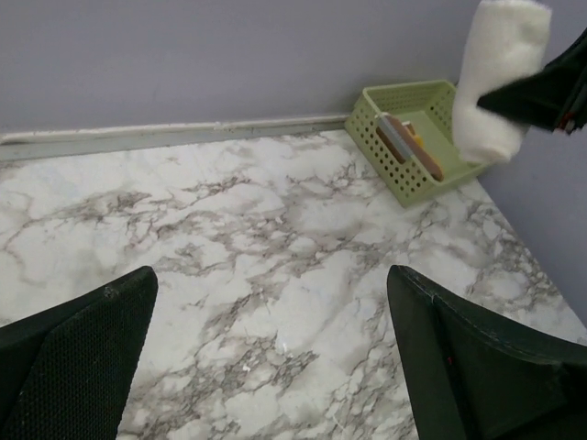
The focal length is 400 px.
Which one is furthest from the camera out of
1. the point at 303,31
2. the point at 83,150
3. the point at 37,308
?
the point at 303,31

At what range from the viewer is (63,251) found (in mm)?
403

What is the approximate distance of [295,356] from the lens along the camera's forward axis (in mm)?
454

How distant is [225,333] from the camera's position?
0.432 meters

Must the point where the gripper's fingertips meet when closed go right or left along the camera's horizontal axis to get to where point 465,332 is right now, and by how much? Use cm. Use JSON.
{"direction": "right", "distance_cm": 4.6}

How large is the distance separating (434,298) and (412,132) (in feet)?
2.385

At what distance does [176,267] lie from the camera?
0.448 meters

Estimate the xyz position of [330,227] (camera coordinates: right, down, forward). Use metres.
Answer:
(0.054, 0.012, 0.585)

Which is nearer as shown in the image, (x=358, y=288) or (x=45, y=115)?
(x=45, y=115)

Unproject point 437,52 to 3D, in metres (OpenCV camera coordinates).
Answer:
(0.263, -0.307, 0.731)

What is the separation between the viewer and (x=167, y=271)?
43.9cm

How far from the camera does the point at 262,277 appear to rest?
0.490 metres

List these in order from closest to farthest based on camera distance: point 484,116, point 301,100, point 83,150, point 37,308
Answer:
point 37,308
point 484,116
point 83,150
point 301,100

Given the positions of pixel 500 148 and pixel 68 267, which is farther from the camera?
pixel 500 148

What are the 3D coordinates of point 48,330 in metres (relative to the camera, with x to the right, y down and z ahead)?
(-0.053, 0.024, 0.084)

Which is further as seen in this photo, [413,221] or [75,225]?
[413,221]

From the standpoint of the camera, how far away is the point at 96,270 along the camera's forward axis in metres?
0.407

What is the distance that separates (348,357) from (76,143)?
16.42 inches

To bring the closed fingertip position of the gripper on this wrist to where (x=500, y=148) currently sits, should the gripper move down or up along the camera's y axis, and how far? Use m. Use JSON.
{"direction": "up", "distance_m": 0.098}

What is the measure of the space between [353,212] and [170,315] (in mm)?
326

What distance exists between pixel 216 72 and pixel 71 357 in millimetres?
483

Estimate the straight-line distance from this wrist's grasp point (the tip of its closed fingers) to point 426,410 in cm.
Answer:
6.8

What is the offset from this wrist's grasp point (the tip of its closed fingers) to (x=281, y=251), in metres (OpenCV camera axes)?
(-0.008, 0.021, 0.374)

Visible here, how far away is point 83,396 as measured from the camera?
3.72 inches

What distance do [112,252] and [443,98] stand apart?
2.392 ft

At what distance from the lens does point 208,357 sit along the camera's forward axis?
409mm

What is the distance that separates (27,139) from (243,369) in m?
0.353
